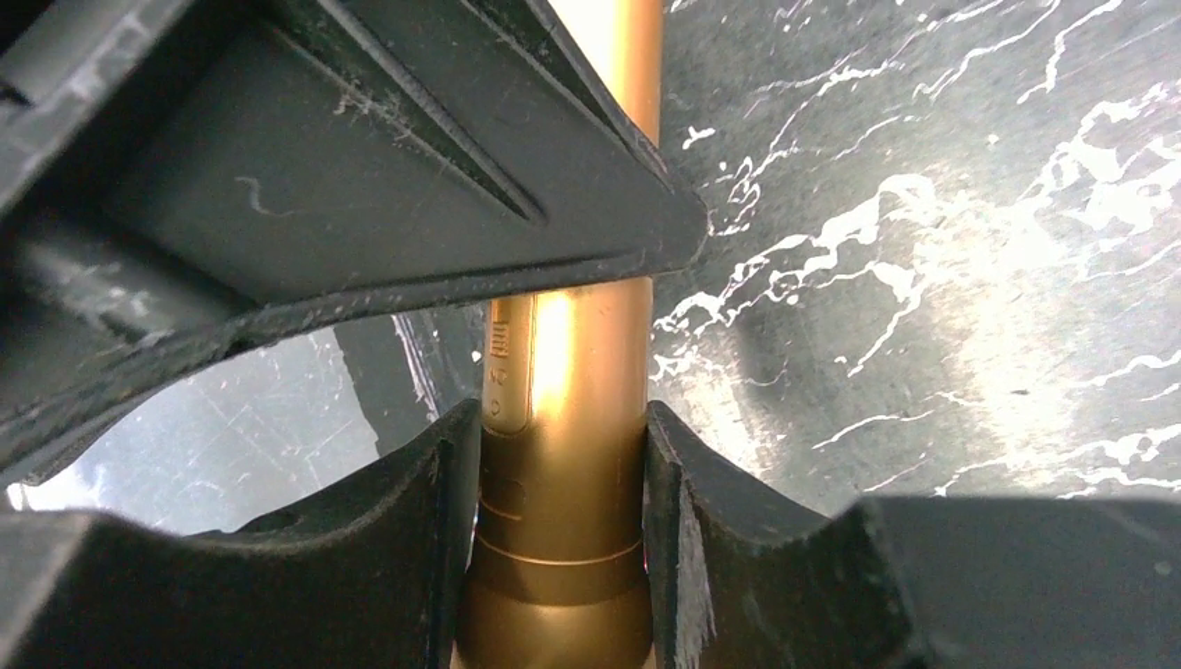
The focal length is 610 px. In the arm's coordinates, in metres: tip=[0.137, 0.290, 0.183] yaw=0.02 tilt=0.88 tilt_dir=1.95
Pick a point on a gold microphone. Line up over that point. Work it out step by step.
Gold microphone: at (554, 606)
Where the gripper would land: (703, 355)
Error right in the image: about 0.017 m (measured in the arm's xy plane; from this camera angle, the point appears left of the landing spot)
Error up in the image: about -0.028 m
Image right, in the arm's axes = (cos(yaw), sin(yaw)) = (cos(0.02), sin(0.02)) = (1.000, 0.020)
Image up, in the arm's axes = (-sin(yaw), cos(yaw)) = (-0.020, 1.000)
Move = error right * image right + error up * image up = 0.017 * (1.000, 0.020) + (-0.028) * (-0.020, 1.000) = (0.018, -0.028) m
Goal = tip + move = (0.137, 0.290) + (0.018, -0.028) = (0.155, 0.262) m
Distance to move = sqrt(0.018^2 + (-0.028)^2) = 0.033 m
Lined up before moving (within 0.02 m)? 0.033 >= 0.02, so no
